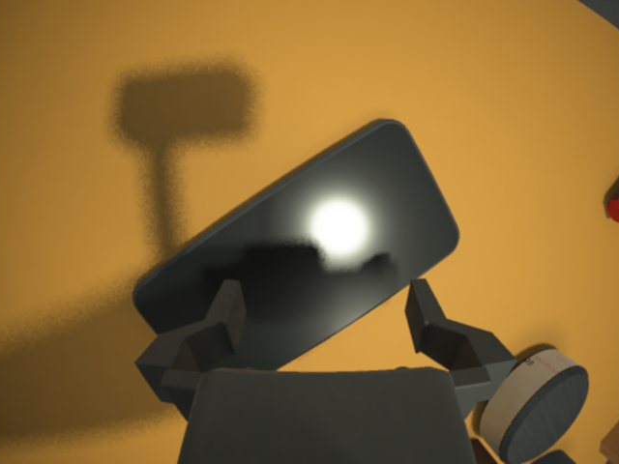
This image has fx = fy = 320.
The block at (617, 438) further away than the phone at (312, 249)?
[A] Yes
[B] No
[A] Yes
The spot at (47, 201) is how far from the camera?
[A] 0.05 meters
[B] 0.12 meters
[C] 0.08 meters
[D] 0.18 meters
[B] 0.12 meters
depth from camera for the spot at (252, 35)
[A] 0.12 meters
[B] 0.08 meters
[A] 0.12 meters
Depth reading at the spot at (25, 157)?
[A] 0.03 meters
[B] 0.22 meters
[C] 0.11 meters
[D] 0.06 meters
[C] 0.11 meters
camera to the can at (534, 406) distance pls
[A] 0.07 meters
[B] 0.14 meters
[B] 0.14 meters
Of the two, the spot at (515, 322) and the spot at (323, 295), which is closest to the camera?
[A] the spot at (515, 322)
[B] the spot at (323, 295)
[B] the spot at (323, 295)
